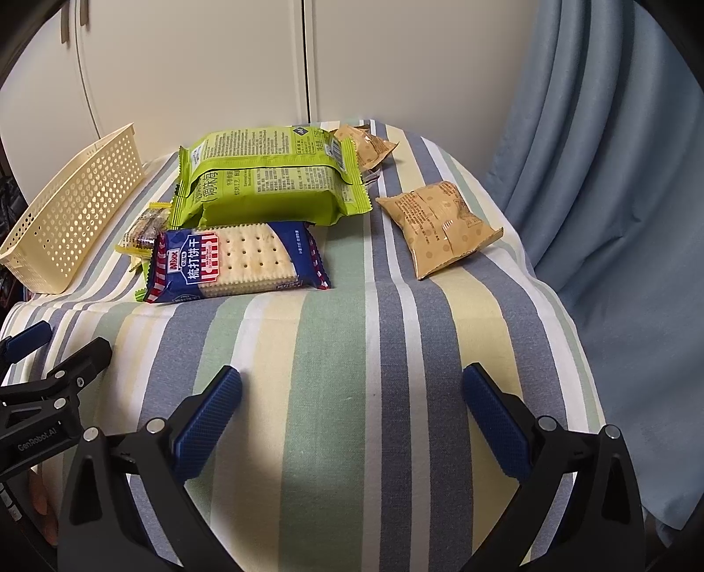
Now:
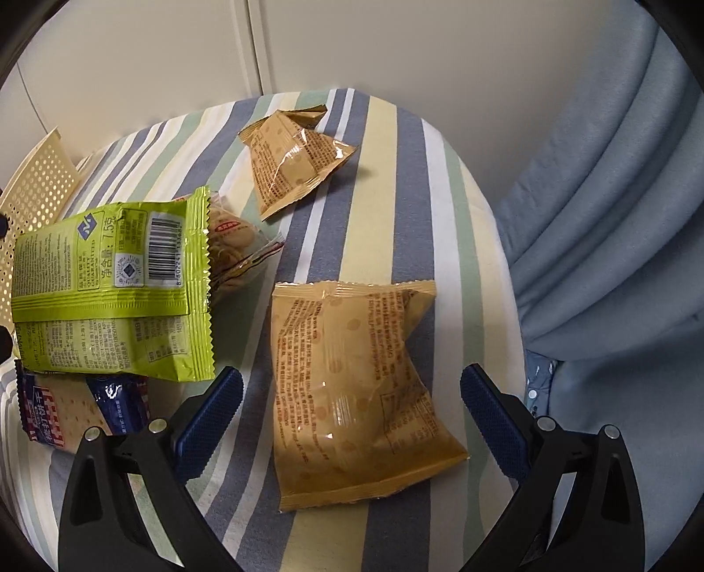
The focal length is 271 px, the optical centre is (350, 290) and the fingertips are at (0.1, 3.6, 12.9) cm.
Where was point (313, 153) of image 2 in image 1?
[374, 145]
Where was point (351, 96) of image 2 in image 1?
[374, 124]
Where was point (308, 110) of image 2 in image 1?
[359, 127]
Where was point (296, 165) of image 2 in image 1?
[367, 150]
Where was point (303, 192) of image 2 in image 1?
[372, 165]
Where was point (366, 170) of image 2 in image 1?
[399, 160]
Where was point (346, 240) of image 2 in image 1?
[402, 186]
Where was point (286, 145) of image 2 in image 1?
[358, 141]
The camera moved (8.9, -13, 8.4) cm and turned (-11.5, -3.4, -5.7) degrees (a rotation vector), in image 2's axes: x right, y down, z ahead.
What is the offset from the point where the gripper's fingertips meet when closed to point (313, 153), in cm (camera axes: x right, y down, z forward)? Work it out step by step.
Same point in image 1: (374, 145)
Lens distortion: too large to triangulate
Estimated depth ~ 16.1 cm
Right of the camera ~ -2.4 cm
Down from the camera ~ -9.0 cm
From the fingertips = (right, down, depth) - fingertips = (-2.4, -9.0, 16.1) - (0.1, 3.6, 12.9) = (-2.5, -12.6, 3.2) cm
Between the fingers? no
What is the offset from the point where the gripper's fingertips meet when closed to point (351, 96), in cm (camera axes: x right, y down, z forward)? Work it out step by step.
Same point in image 1: (374, 124)
Lens distortion: too large to triangulate
Estimated depth ~ 23.6 cm
Right of the camera ~ 0.1 cm
Down from the camera ~ -20.7 cm
From the fingertips = (right, down, depth) - fingertips = (0.1, -20.7, 23.6) - (0.1, 3.6, 12.9) = (0.0, -24.3, 10.7) cm
Between the fingers? no
